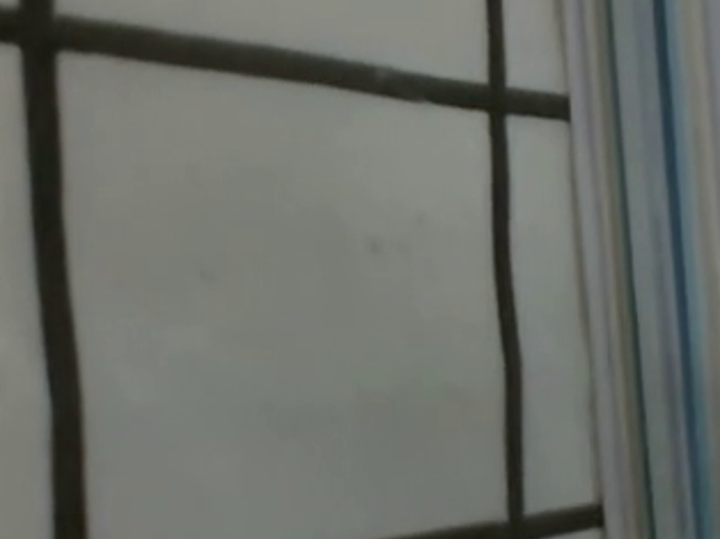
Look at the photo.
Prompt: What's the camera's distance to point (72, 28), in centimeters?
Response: Around 13.7 centimeters

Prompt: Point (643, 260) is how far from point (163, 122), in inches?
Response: Around 3.0 inches

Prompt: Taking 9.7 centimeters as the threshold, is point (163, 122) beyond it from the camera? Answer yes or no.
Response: Yes

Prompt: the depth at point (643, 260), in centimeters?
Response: Around 19.1 centimeters

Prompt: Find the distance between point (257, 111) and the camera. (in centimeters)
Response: Around 15.2 centimeters

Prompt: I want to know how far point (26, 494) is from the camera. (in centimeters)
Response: Around 12.8 centimeters

